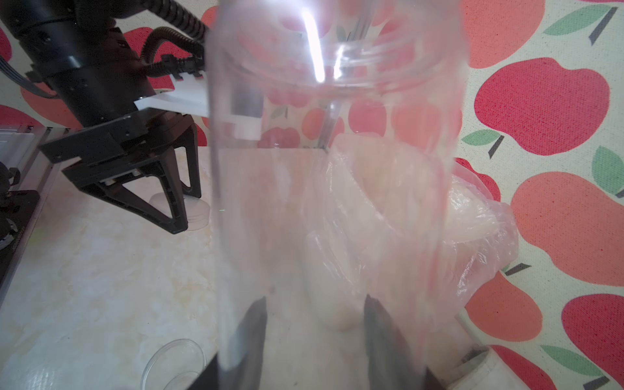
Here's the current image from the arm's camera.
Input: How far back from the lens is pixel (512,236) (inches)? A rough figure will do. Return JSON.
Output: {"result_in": 11}
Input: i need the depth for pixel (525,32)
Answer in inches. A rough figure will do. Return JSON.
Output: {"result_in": 16}
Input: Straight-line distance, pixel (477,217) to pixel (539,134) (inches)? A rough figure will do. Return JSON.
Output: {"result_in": 9}
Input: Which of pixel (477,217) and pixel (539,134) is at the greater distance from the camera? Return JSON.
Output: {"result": "pixel (539,134)"}
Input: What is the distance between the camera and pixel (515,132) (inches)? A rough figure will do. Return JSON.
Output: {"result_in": 17}
